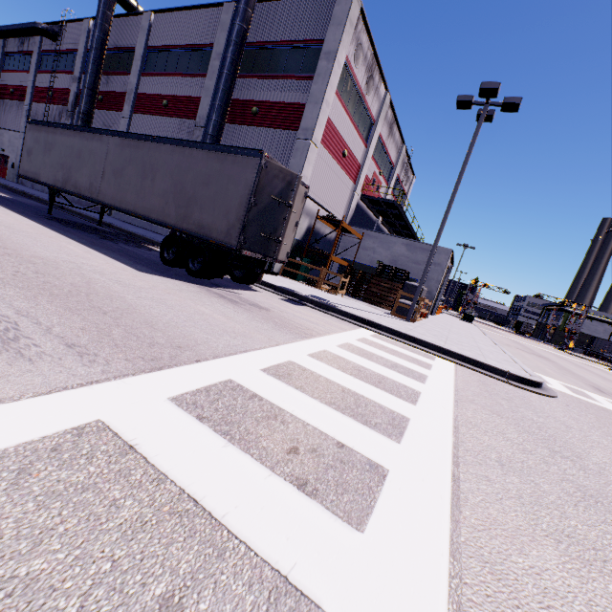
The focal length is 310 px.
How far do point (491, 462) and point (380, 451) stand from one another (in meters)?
1.52

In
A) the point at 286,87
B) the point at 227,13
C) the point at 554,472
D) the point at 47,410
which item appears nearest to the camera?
the point at 47,410

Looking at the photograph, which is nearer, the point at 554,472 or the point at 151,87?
the point at 554,472

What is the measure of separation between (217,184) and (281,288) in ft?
14.4

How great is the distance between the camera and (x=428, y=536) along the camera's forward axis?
6.79ft

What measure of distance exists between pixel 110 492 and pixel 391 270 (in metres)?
20.2

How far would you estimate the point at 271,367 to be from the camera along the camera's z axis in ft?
13.7

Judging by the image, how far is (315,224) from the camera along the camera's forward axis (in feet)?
64.8

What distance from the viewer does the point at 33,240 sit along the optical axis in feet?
24.7

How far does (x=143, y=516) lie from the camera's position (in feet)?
5.24

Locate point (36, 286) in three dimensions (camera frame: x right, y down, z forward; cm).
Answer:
(-391, -29, 445)

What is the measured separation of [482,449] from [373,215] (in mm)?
28234

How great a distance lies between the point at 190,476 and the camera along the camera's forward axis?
1948 mm

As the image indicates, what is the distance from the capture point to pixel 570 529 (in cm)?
266

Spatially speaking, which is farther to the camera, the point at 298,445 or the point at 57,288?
the point at 57,288

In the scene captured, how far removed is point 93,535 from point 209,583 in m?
0.60

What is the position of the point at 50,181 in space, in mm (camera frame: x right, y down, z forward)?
(-11644, -5681, 13930)

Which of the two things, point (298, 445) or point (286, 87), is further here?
point (286, 87)

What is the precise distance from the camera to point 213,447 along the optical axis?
7.48 feet

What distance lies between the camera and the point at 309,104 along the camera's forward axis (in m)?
16.4

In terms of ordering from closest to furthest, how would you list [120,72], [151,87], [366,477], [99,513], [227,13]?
[99,513] < [366,477] < [227,13] < [151,87] < [120,72]

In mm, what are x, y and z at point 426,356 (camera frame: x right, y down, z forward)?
(3419, 1419, 8648)

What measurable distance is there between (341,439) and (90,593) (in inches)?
82.8
